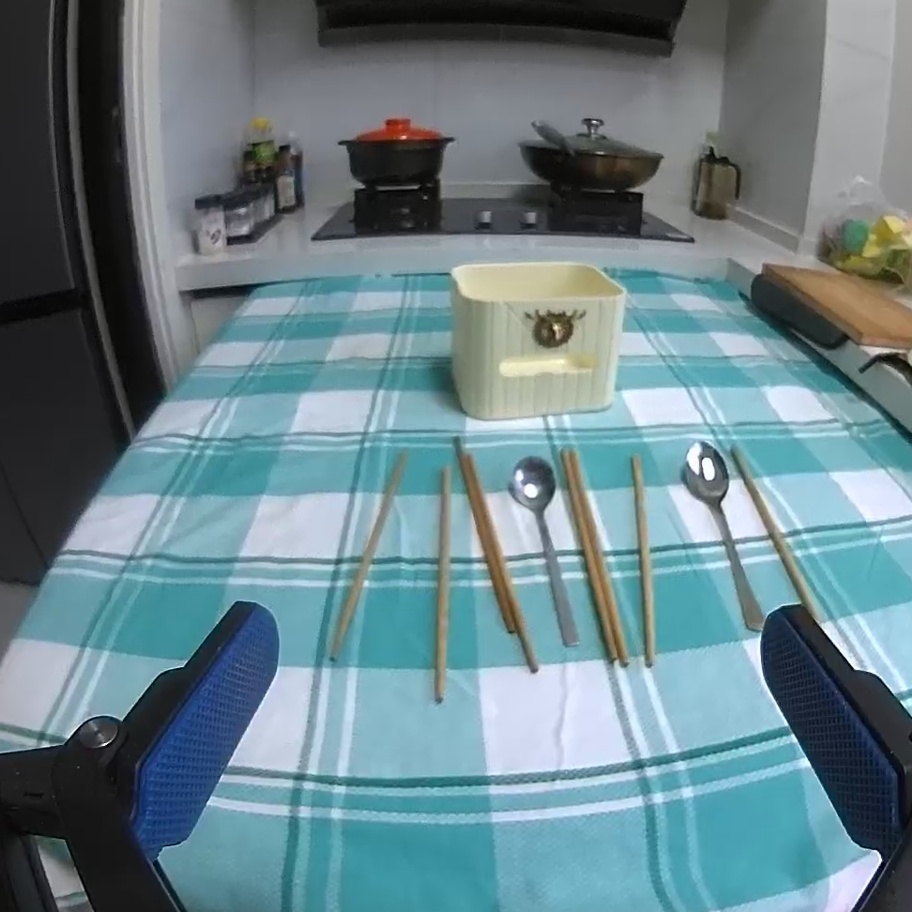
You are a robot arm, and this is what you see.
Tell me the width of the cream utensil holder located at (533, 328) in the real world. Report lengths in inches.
Best guess: 6.3 inches.
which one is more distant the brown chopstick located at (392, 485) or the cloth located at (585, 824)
The brown chopstick, I'd say.
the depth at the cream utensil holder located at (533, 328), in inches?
I'd estimate 20.6 inches.
